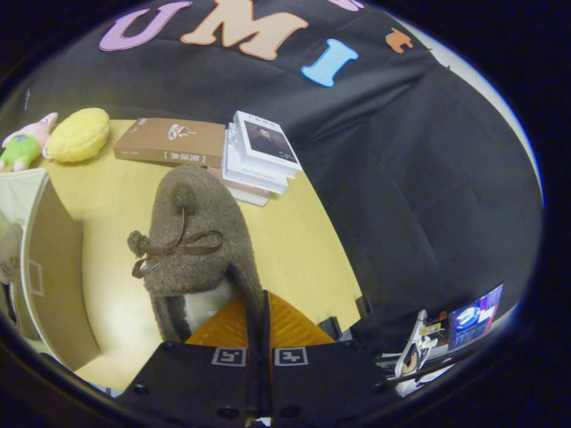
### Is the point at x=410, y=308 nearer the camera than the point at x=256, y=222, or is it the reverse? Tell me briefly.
The closer one is the point at x=256, y=222.

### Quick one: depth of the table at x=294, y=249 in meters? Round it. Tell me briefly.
0.48 m.

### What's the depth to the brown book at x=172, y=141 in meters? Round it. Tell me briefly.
Estimated at 0.38 m.

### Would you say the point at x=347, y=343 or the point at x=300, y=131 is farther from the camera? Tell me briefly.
The point at x=300, y=131 is further.

